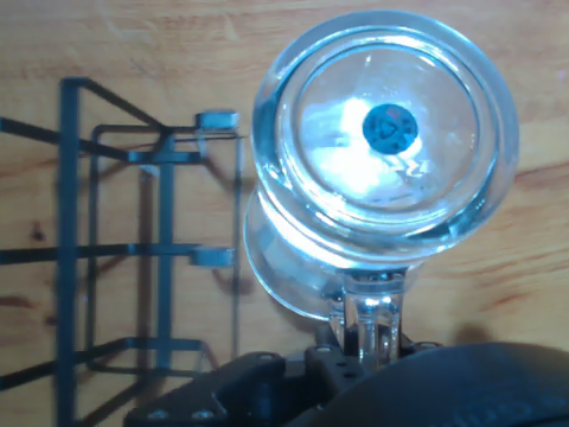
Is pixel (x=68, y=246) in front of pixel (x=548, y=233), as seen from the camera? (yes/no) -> Yes
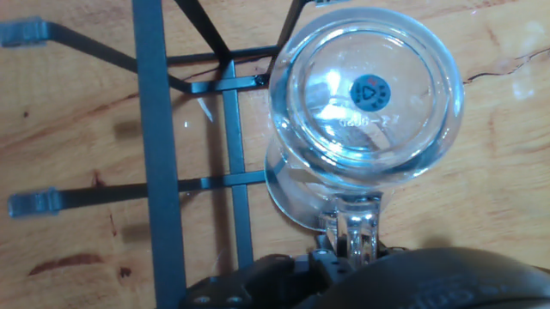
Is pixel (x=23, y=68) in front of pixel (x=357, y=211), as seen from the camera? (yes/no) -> No
